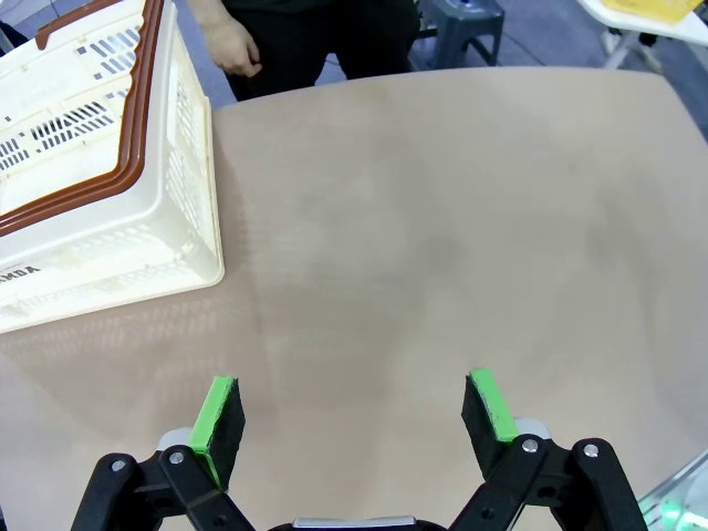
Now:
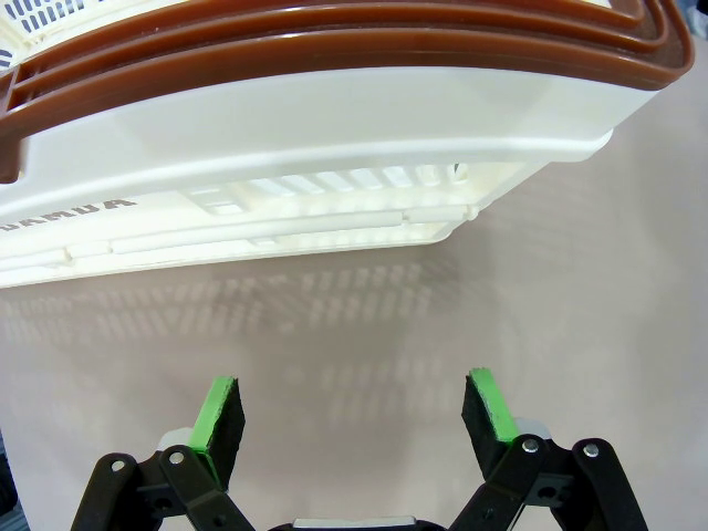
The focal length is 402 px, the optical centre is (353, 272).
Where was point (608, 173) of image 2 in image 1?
[352, 214]
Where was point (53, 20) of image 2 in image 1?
[12, 164]
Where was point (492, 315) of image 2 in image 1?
[255, 326]
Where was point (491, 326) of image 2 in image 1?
[255, 333]
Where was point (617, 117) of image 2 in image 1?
[132, 203]
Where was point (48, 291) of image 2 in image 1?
[16, 335]
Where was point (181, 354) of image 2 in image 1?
[84, 364]
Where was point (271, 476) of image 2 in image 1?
[132, 439]
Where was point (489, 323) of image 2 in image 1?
[253, 331]
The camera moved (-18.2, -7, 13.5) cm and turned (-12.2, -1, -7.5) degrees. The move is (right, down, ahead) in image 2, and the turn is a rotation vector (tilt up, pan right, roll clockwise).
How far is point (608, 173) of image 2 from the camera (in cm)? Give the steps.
Same point in image 1: (352, 214)
Lens distortion: too large to triangulate
Depth ≈ 26.6 cm
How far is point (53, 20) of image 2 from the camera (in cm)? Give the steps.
Same point in image 1: (12, 164)
Lens distortion: too large to triangulate
Depth ≈ 24.2 cm
